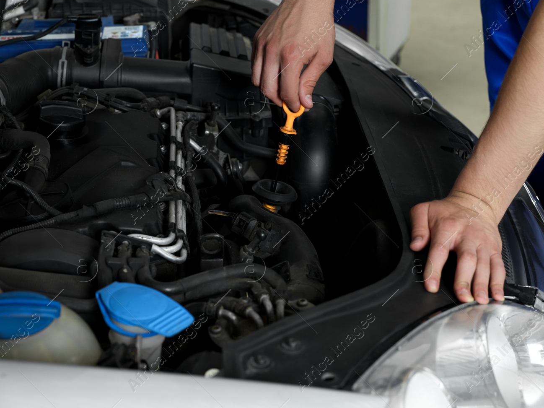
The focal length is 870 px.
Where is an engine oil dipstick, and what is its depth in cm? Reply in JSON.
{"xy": [286, 138], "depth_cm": 101.6}
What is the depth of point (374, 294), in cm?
77.0
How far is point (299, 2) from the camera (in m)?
0.980
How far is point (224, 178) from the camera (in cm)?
101.7
